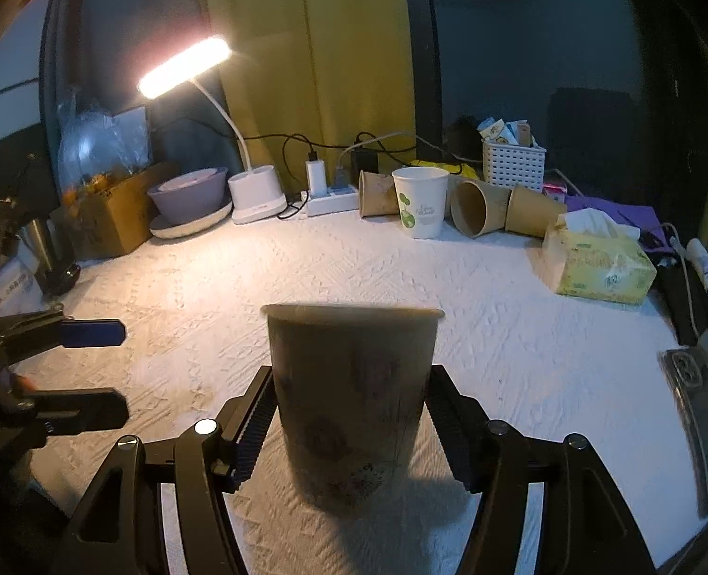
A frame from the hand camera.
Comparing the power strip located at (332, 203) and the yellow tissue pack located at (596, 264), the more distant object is the power strip.
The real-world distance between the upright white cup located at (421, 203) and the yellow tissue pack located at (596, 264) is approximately twenty-one centimetres.
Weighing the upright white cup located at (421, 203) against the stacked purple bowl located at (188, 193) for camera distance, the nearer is the upright white cup.
